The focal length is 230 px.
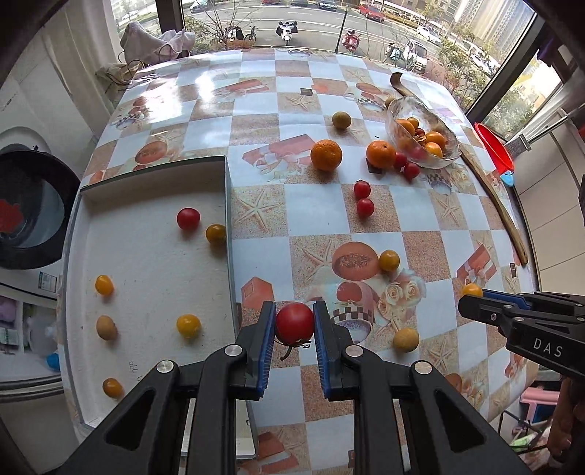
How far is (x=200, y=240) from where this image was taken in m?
0.218

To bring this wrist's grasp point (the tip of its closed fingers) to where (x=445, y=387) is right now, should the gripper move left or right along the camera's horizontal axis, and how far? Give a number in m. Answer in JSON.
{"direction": "right", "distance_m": 0.048}

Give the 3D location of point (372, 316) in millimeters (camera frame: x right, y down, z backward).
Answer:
(79, 68, -215)

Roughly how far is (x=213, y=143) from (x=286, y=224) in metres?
0.152

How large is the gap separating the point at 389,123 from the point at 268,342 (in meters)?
0.313

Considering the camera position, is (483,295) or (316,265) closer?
(483,295)

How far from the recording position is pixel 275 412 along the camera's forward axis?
177 mm

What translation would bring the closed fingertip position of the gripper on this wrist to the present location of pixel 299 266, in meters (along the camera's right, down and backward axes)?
(0.005, -0.018, -0.093)

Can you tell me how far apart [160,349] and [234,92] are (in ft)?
1.254

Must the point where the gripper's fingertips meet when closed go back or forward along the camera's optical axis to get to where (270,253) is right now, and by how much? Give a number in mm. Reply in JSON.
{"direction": "forward", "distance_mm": 94}

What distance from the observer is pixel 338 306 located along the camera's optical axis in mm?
215

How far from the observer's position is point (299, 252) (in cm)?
22.8

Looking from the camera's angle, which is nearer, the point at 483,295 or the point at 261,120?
the point at 483,295

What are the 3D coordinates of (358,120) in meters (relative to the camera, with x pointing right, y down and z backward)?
(0.099, -0.201, -0.301)

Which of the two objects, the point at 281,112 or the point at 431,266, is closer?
the point at 431,266

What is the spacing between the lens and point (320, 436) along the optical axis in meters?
0.170

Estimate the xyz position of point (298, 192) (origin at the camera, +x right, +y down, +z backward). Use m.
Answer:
(0.004, -0.065, -0.250)

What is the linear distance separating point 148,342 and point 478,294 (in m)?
0.305

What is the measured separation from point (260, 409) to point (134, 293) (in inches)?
6.82

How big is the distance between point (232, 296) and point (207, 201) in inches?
4.47

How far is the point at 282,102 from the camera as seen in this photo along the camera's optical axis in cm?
29.8

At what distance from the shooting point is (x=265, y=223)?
0.768 feet

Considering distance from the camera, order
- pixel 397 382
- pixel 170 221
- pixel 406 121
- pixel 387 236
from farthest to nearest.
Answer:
pixel 406 121 > pixel 387 236 > pixel 170 221 > pixel 397 382

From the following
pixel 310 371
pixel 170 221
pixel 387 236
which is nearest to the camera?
pixel 310 371

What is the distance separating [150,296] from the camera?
0.193 m

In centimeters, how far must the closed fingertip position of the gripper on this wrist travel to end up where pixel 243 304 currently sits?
9.2

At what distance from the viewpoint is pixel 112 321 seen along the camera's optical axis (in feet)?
0.559
